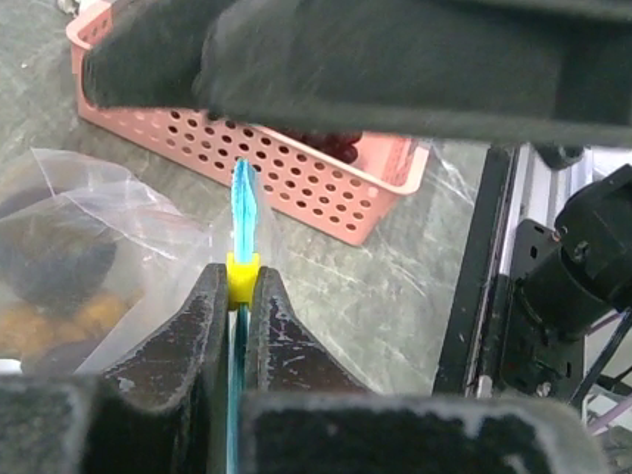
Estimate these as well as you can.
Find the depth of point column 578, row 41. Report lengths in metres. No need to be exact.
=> Its depth is about 0.11 m.
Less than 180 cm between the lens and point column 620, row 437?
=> Yes
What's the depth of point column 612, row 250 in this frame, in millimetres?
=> It's 409 mm away.
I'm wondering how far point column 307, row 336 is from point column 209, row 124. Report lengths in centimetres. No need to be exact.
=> About 36 cm, straight-line.
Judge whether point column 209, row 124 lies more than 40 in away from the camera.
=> No
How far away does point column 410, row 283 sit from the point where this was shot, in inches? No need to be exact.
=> Approximately 19 in.
